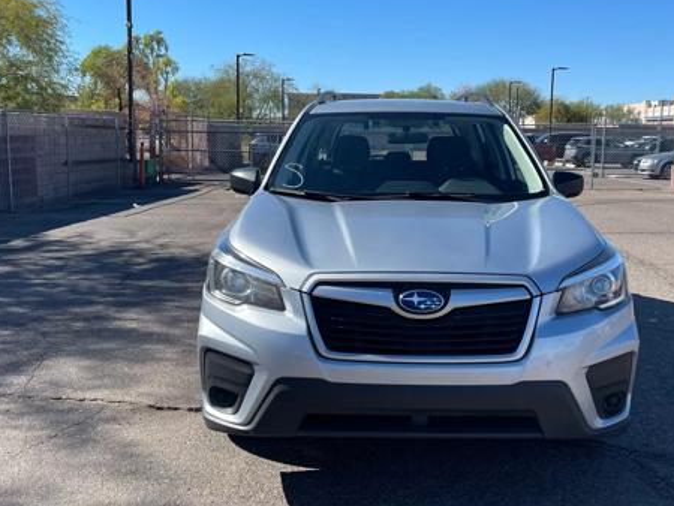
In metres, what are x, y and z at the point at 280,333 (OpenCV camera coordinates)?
(-0.23, 0.32, 3.05)

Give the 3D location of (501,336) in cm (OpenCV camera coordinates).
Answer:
(67, 34, 300)

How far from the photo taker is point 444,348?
3.00 meters

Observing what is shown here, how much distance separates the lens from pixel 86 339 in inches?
233

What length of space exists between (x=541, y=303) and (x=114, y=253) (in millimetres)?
7841

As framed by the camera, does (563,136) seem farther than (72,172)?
Yes

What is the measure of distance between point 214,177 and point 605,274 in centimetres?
2428

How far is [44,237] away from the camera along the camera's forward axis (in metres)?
11.4

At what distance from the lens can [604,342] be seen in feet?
10.1

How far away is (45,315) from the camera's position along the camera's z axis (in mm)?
6633

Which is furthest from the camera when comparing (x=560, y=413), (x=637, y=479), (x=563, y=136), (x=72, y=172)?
(x=563, y=136)

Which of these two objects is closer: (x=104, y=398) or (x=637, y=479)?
(x=637, y=479)

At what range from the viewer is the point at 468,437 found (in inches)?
117

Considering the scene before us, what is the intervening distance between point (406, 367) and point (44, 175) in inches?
623

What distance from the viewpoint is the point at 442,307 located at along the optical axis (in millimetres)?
2986

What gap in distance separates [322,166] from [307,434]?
2016 millimetres

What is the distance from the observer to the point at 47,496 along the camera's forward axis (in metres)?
3.48

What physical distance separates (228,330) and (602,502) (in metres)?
1.86

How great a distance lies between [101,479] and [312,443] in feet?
3.40

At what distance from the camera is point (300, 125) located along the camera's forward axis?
4942 mm

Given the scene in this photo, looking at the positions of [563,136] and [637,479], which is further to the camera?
[563,136]

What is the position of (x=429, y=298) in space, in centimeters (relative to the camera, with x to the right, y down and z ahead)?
(37, 18, 299)

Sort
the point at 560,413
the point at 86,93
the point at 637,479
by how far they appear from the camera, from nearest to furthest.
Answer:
the point at 560,413 < the point at 637,479 < the point at 86,93
